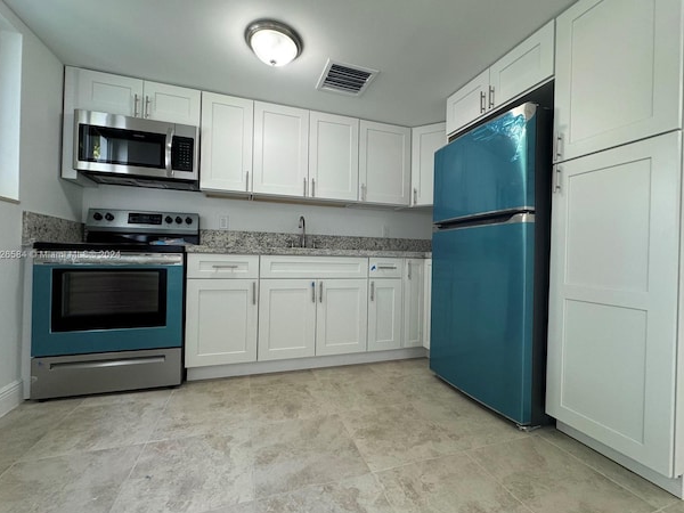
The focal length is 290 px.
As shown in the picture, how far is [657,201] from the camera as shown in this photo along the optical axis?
108cm

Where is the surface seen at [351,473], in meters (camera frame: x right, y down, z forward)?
(0.04, 0.85, 1.14)

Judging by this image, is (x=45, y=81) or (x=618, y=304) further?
(x=45, y=81)

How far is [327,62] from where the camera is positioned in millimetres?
1828

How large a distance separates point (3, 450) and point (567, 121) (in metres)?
2.91

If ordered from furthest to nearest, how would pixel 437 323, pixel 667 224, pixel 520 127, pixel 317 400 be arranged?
pixel 437 323 > pixel 317 400 > pixel 520 127 > pixel 667 224

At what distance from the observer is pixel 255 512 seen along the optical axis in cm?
96

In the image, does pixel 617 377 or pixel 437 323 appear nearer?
pixel 617 377

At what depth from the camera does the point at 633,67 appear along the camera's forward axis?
1.16 meters

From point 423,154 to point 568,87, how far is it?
1.36 meters

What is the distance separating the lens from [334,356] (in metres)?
2.30

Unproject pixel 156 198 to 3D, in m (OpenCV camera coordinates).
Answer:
(-1.52, -0.47, 2.37)

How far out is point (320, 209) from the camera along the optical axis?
280 centimetres

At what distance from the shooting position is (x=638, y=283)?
113cm

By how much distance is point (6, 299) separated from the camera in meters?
1.53

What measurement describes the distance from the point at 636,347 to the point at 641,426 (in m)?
0.30

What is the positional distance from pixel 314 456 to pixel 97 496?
30.1 inches

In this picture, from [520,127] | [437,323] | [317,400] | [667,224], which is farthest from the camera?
[437,323]

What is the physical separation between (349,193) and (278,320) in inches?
48.6

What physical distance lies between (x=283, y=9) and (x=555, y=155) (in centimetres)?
153

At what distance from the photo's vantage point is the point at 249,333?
204 centimetres

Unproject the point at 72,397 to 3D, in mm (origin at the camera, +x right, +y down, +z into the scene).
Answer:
(-1592, 830, 1707)

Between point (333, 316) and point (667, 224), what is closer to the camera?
point (667, 224)
